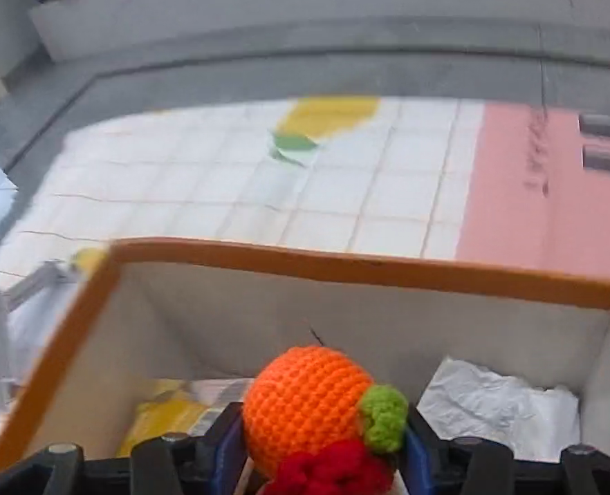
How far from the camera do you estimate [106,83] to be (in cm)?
168.2

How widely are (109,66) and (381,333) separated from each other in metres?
1.90

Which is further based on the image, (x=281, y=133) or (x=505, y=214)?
(x=281, y=133)

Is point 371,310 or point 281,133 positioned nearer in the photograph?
point 371,310

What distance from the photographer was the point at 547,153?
35.6 centimetres

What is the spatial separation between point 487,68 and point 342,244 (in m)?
1.03

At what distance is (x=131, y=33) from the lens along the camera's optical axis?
1808 mm

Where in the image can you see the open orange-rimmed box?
(365, 267)

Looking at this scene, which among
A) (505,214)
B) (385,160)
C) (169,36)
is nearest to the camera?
(505,214)

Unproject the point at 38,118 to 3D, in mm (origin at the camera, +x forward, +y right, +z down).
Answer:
(1683, -973, -487)

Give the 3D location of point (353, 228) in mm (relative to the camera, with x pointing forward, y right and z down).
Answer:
(350, 33, -13)

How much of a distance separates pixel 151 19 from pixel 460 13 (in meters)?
1.08

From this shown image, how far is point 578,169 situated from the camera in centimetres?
33.8

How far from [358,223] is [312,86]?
1.01 metres

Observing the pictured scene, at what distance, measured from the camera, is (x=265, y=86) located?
134.2 centimetres

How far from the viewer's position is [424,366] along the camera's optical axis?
210 millimetres

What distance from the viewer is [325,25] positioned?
1.52 meters

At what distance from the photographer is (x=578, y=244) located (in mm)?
301
